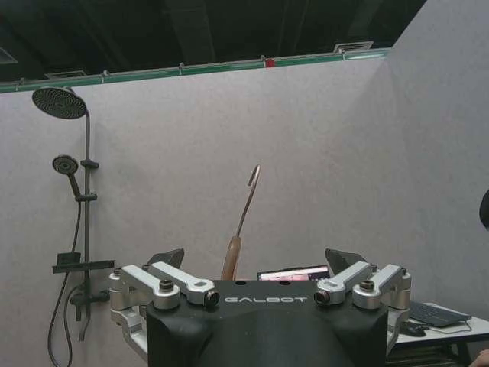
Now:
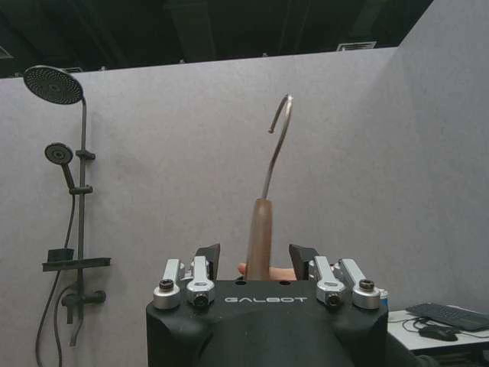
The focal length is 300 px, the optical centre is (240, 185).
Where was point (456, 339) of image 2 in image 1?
[424, 334]
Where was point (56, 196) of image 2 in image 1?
[64, 203]
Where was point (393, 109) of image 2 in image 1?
[380, 117]
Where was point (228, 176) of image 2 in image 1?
[223, 183]
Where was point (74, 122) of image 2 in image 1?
[78, 133]
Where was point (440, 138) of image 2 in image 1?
[422, 146]
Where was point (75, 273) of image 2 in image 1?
[82, 274]
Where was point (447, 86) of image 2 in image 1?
[428, 97]
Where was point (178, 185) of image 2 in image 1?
[176, 192]
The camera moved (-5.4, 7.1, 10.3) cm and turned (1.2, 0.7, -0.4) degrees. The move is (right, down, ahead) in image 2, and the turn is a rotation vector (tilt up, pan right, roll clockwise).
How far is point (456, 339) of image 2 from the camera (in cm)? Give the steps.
In image 1: (424, 334)
Lens distortion: small
Corrected for the turn = (424, 334) rotated by (-1.2, -0.7, 0.4) degrees = (420, 342)
Parallax in x = 420 - 456 = -36 px
Pixels from centre = 420 - 240 = 180 px
Depth = (focal length * move right - pixels from centre * move ahead) / parallax = (300 * (-5.4) - 180 * 10.3) / (-36) = (-1620 - 1854) / (-36) = -3474 / (-36) = 96.5 cm
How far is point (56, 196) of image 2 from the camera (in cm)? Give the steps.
In image 1: (64, 203)
Lens distortion: small
Corrected for the turn = (64, 203) rotated by (-1.2, -0.7, 0.4) degrees = (59, 208)
Parallax in y = 208 - 196 = 12 px
Pixels from centre = 208 - 185 = 23 px
Depth = (focal length * move down - pixels from centre * move ahead) / parallax = (300 * 7.1 - 23 * 10.3) / 12 = (2130 - 236.9) / 12 = 1893.1 / 12 = 157.8 cm
